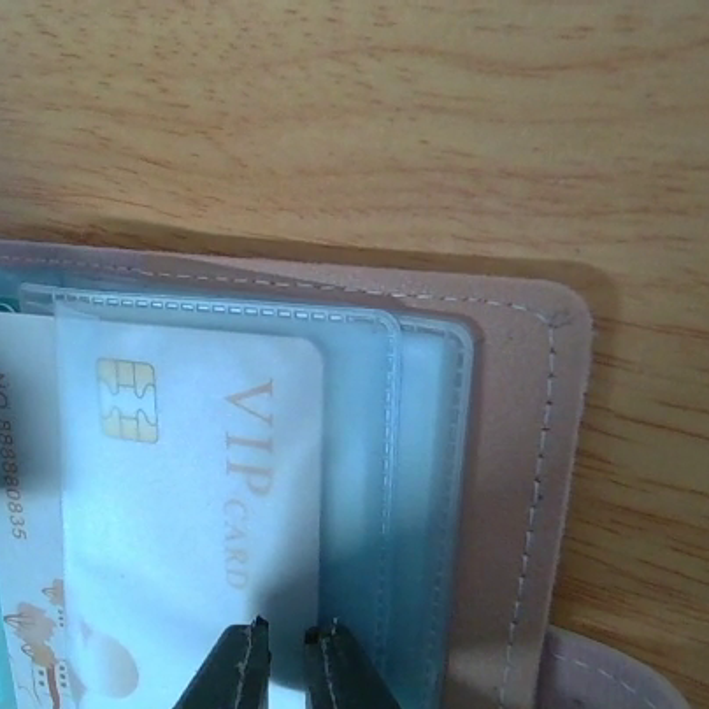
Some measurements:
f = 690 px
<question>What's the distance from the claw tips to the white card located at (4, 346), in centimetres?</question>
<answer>about 5.9 centimeters</answer>
